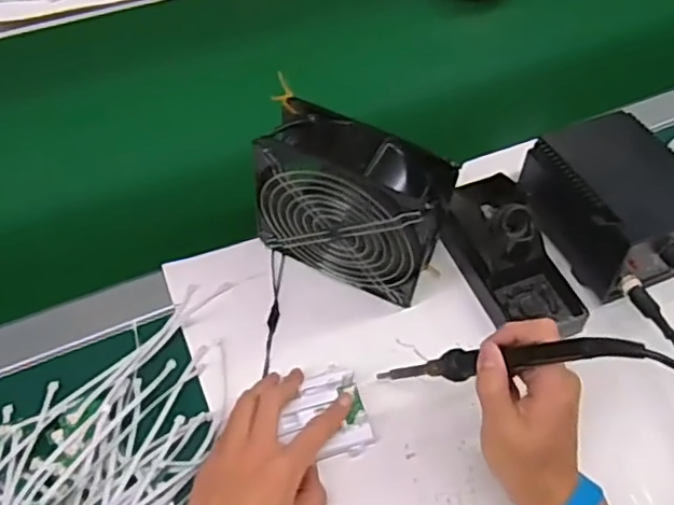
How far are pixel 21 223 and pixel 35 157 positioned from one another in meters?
0.096

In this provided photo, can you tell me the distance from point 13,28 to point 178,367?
521 millimetres

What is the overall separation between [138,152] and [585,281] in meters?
0.710

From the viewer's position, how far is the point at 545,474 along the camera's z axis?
0.427 meters

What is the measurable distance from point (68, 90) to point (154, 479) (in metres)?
0.635

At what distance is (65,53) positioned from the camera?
0.892 m

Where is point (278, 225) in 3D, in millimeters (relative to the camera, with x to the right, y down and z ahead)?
(-50, -26, 564)

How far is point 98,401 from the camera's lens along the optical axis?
20.51 inches

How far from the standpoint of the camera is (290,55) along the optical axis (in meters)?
1.016

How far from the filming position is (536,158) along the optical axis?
1.982 feet

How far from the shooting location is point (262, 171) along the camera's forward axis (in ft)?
1.693

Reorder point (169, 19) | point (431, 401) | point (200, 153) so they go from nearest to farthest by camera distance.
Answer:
1. point (431, 401)
2. point (169, 19)
3. point (200, 153)

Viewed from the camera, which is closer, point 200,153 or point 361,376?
point 361,376

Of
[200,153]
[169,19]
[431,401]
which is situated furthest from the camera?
[200,153]

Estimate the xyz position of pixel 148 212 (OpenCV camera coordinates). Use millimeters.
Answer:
(-300, -68, 1052)

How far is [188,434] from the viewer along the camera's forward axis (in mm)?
504

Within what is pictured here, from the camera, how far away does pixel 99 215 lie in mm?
1013

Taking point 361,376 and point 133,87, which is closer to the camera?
point 361,376

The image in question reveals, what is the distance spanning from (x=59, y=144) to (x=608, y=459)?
810 millimetres

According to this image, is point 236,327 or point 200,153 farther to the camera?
point 200,153

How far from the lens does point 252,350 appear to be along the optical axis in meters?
0.553

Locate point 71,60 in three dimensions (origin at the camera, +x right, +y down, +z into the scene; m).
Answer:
(-0.370, -0.271, 0.904)

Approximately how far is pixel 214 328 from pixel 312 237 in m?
0.112
